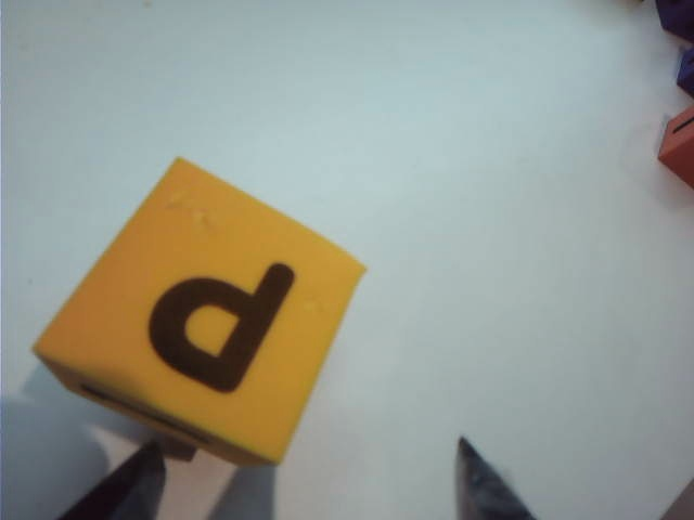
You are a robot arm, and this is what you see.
(1) How far in the gripper's pointing direction does the yellow block lie beyond the fingertips?
Solution: 15 millimetres
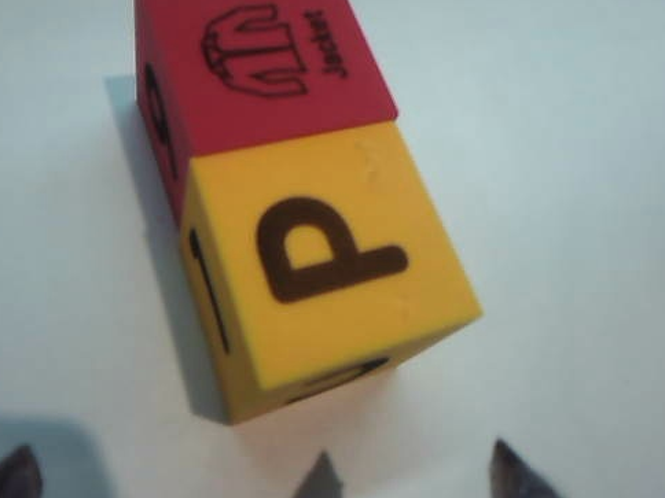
(2) How far in the gripper's pointing direction does the yellow block lie beyond the fingertips?
Solution: 42 millimetres
